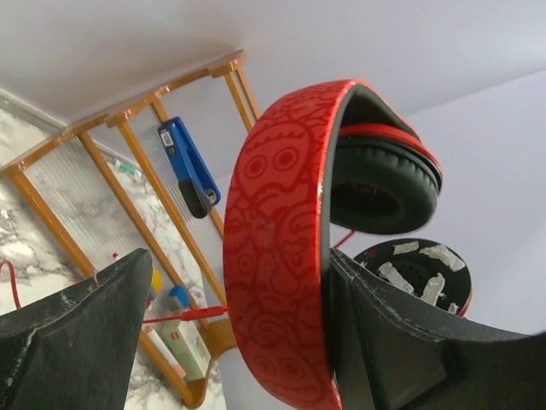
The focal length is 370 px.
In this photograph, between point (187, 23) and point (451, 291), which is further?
point (187, 23)

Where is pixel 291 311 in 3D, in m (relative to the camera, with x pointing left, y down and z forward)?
(-0.006, 0.034, 0.118)

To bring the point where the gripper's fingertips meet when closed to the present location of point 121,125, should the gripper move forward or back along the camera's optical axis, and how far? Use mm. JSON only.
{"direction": "forward", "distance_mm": 285}

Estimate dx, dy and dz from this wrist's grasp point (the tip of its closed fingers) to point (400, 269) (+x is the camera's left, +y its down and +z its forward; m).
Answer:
(-0.105, 0.025, 0.118)

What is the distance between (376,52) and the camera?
0.613 m

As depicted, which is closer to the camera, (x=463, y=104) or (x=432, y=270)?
(x=432, y=270)

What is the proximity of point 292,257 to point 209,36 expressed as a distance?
0.454 m

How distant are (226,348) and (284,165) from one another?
2.217 feet

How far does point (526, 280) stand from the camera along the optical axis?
0.744 metres

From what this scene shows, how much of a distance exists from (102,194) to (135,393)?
31.9 cm

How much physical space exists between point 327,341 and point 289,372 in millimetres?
19

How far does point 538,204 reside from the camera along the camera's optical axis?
30.15 inches

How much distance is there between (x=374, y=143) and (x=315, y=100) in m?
0.048

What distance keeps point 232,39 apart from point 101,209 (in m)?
0.336

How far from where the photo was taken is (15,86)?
489 millimetres

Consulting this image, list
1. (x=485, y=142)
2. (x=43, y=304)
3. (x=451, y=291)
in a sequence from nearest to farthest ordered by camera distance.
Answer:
(x=43, y=304), (x=451, y=291), (x=485, y=142)

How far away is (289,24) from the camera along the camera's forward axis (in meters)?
0.506

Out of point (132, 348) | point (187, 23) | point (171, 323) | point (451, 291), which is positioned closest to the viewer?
point (132, 348)

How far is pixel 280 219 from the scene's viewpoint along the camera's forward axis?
118mm

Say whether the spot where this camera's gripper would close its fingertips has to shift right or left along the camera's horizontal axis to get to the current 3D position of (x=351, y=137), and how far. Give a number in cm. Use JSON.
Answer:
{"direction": "right", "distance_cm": 5.1}

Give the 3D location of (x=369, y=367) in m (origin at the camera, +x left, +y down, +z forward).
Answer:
(-0.024, 0.040, 0.091)

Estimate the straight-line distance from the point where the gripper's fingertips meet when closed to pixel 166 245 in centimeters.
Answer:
64.1

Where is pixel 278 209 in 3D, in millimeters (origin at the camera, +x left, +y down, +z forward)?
(-2, 2, 119)

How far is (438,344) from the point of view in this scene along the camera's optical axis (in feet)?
0.193

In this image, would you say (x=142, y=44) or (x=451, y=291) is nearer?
(x=451, y=291)

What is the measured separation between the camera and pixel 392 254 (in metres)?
0.274

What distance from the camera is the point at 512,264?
75.7 centimetres
